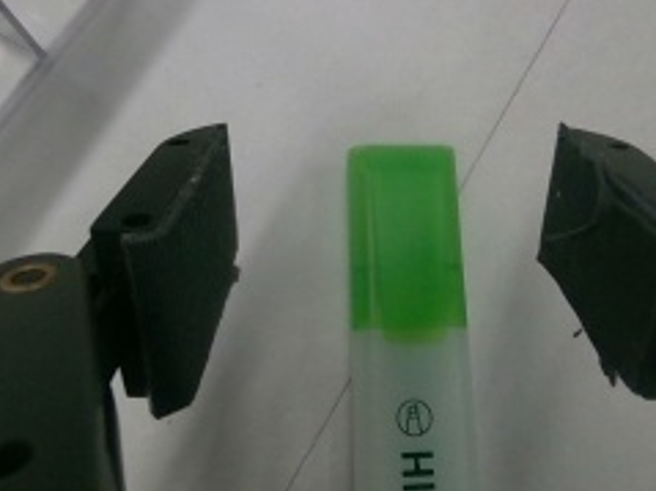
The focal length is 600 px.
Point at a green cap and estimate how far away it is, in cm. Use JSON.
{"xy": [402, 176], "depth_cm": 12.4}
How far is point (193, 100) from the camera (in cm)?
14.1
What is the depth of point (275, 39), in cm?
14.5
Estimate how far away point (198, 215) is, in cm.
9.0
